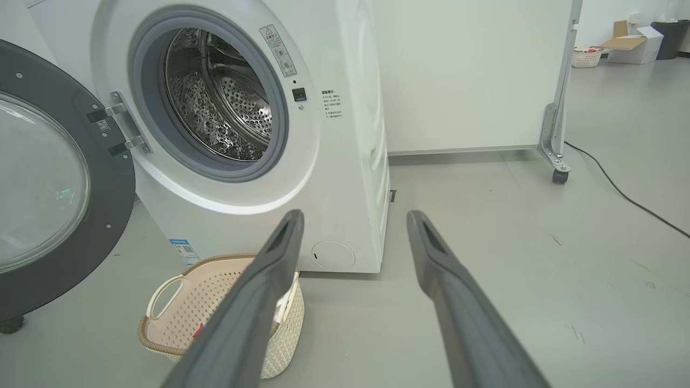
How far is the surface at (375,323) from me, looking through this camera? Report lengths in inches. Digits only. 23.9
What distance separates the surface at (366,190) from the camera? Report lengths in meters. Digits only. 0.550
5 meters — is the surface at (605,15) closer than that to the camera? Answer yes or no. Yes.
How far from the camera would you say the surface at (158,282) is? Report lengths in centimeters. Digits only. 84.0
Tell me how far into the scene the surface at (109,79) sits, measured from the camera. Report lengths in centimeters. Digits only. 53.8
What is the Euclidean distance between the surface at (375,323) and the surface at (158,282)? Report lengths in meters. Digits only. 0.711
